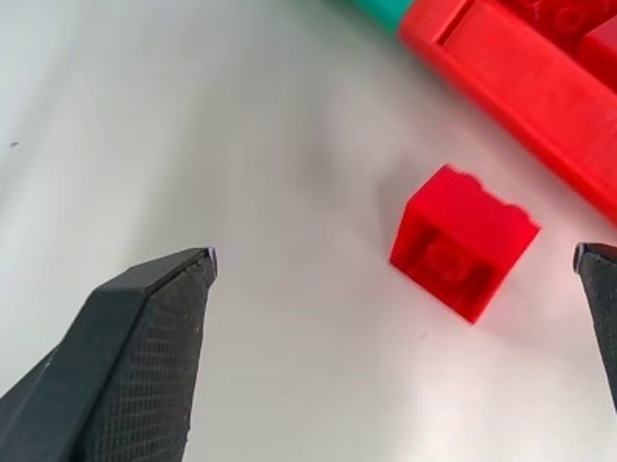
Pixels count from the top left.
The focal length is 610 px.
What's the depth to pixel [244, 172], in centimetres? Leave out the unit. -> 20.0
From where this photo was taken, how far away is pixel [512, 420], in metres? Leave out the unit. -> 0.159
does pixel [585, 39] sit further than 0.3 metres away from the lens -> no
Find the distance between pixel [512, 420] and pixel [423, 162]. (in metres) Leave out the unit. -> 0.085
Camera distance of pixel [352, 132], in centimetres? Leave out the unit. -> 20.6
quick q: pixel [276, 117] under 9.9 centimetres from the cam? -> no
